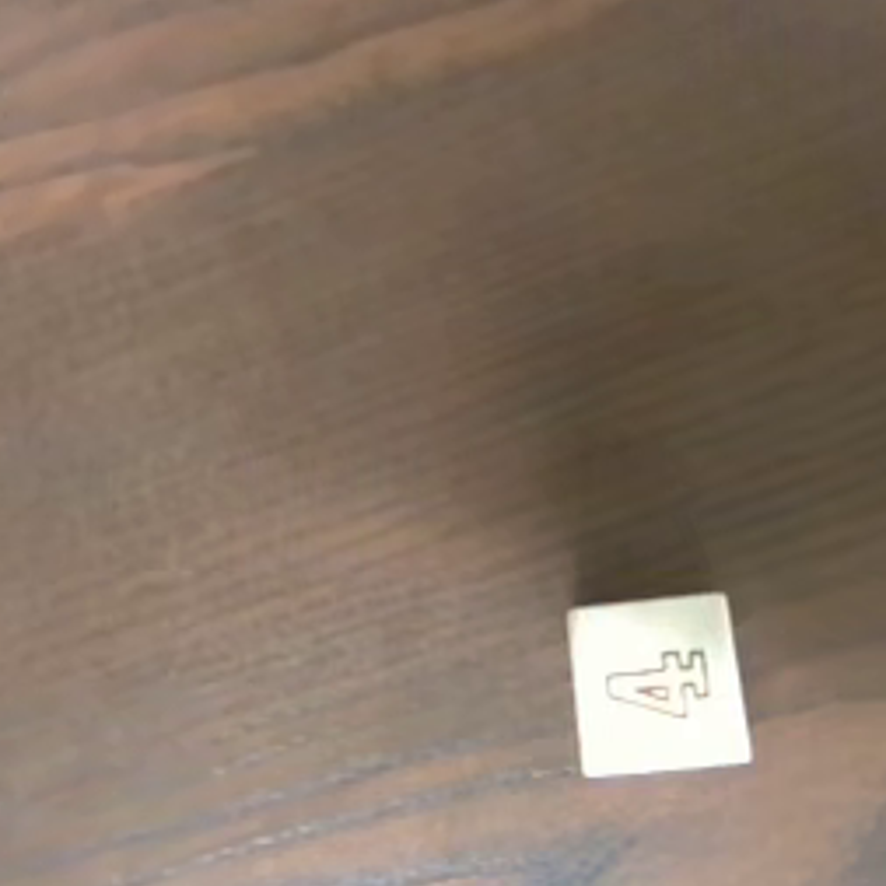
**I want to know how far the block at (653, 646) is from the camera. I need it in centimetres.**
20.6 centimetres.

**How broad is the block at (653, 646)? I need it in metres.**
0.029 metres.

